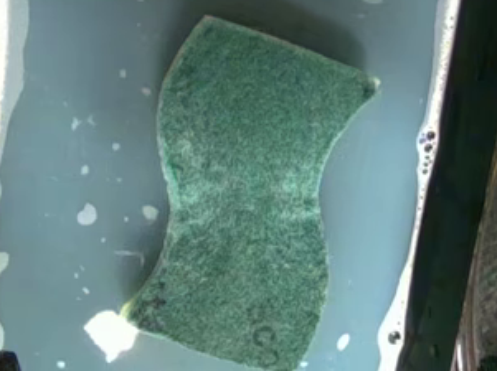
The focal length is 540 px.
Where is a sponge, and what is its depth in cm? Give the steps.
Pixel: (251, 193)
Edge pixels: (205, 352), (280, 40)
Size in the image = sqrt((280 - 205)^2 + (352 - 40)^2) = 321 px
True size ≈ 11.3 cm
Distance from the camera = focal length * true size / size in the image = 540 * 11.3 / 321 = 19.0 cm
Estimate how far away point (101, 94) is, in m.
0.201
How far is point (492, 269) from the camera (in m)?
0.229
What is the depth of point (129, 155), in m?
0.206
